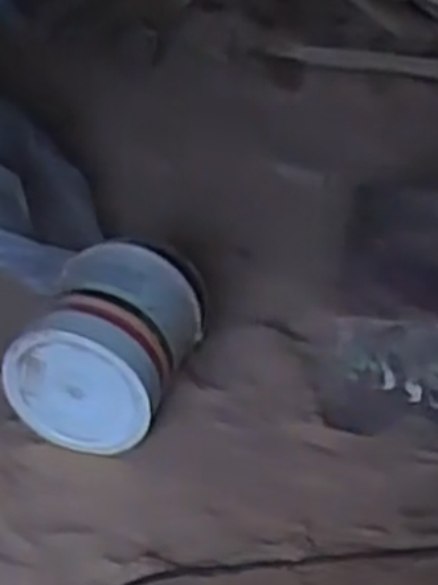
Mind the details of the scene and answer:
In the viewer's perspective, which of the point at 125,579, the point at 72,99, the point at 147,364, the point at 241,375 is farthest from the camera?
the point at 72,99

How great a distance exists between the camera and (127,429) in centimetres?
111.9

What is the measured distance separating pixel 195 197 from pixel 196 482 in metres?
0.705

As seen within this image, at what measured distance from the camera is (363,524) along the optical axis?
1049mm

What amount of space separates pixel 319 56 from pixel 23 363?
976mm

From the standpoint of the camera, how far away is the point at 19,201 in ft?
4.443

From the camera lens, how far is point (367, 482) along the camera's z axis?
1.103 metres

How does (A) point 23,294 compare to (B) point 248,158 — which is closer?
(A) point 23,294

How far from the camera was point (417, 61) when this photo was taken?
1.851 metres

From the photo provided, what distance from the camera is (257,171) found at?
1.611 metres

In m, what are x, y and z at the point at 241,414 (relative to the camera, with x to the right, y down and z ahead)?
(0.027, 0.149, 1.211)

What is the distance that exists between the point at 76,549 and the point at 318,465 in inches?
11.67

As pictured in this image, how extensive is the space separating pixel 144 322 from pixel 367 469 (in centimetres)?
29.8

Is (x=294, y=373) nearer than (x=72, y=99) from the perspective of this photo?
Yes

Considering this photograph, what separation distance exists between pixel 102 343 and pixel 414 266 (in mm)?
364

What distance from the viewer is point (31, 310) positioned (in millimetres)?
1338

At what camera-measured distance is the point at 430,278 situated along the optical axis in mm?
1144

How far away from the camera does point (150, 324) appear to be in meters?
1.105

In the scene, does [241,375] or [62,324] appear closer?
[62,324]

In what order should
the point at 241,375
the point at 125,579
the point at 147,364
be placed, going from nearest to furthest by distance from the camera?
the point at 125,579 → the point at 147,364 → the point at 241,375

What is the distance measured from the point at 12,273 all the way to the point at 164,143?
19.53 inches

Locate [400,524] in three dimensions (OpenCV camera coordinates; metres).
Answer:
(0.190, 0.244, 1.049)

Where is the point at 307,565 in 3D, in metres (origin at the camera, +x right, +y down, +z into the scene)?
(0.090, 0.277, 1.004)
